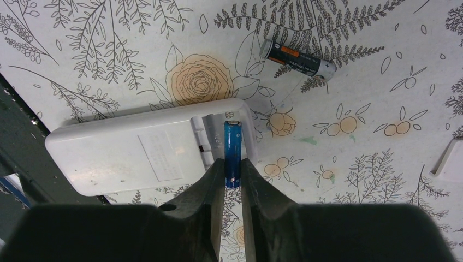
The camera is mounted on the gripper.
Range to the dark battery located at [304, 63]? Roughly 12.7 centimetres.
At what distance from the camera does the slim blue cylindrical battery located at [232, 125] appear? Roughly 13.3 centimetres.
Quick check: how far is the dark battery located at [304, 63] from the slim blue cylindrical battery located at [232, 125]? Roughly 5.2 centimetres.
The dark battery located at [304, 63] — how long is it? Roughly 4.2 centimetres.
